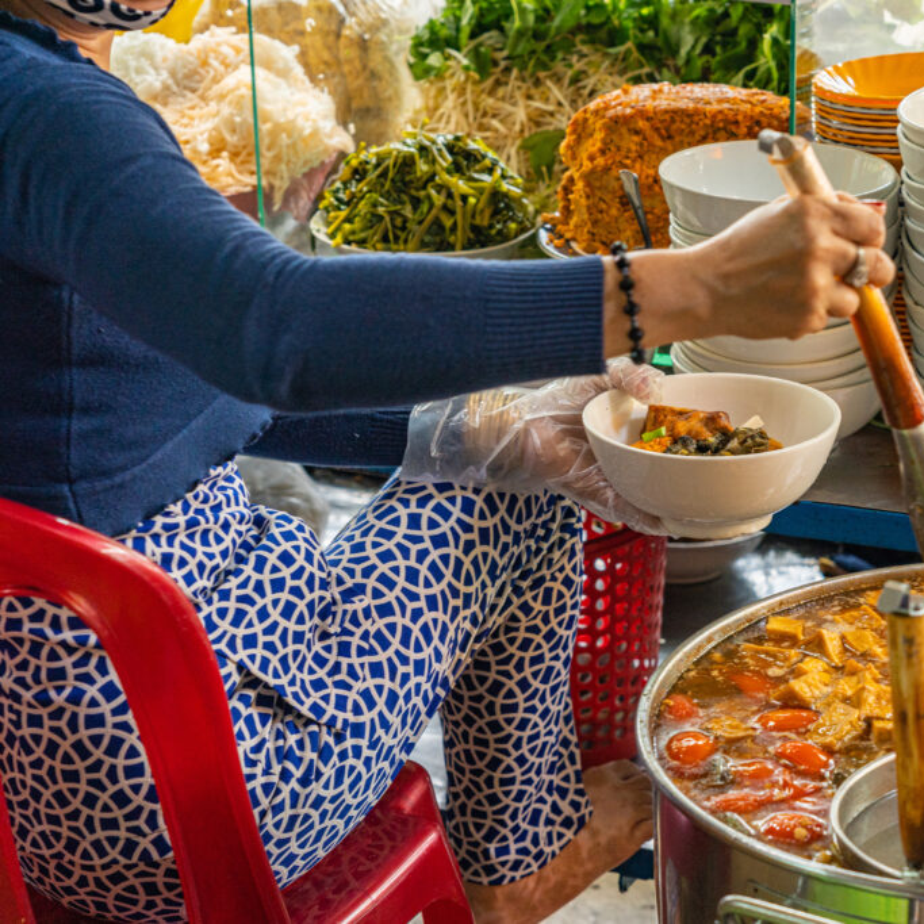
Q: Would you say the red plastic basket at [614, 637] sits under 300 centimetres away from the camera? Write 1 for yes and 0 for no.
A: 1
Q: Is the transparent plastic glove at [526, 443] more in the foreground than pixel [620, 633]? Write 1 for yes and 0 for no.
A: 1
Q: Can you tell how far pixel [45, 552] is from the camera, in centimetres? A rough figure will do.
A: ~117 centimetres
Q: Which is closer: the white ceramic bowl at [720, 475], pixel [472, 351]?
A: pixel [472, 351]
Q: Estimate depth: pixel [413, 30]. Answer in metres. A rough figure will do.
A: ~2.16 metres
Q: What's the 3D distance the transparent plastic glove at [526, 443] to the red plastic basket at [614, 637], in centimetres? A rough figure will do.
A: ~27 centimetres
